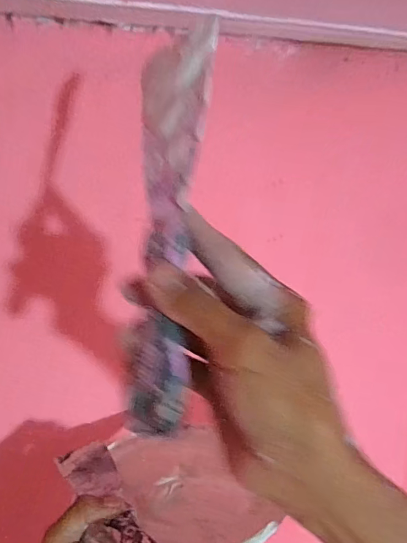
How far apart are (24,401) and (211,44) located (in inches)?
13.61

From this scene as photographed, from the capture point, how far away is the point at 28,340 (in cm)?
39.6

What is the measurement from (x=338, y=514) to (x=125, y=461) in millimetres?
244

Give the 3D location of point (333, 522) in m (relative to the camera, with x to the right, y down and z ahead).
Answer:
(0.058, 0.113, 0.174)

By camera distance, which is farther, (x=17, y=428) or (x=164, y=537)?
(x=17, y=428)

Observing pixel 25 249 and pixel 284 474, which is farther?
pixel 25 249

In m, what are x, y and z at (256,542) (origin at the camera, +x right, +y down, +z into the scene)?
(0.037, 0.188, 0.264)

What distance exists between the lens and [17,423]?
0.396m

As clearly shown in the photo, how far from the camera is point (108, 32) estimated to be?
39.7cm

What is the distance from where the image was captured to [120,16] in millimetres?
401

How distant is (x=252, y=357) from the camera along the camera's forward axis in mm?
163

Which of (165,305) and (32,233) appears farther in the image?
(32,233)

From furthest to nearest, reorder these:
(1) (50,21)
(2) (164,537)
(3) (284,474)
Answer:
(1) (50,21), (2) (164,537), (3) (284,474)

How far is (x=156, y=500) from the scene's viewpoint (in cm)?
31.3

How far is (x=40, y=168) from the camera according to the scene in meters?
0.384

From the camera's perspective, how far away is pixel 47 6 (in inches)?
14.65

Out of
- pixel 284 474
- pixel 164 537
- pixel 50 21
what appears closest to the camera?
pixel 284 474

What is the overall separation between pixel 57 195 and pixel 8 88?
87 millimetres

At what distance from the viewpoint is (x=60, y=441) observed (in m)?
0.416

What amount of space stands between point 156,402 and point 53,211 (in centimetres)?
27.1

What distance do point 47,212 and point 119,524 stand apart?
10.71 inches

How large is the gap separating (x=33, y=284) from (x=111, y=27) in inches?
9.04

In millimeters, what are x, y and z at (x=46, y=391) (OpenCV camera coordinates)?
(-161, 125, 409)
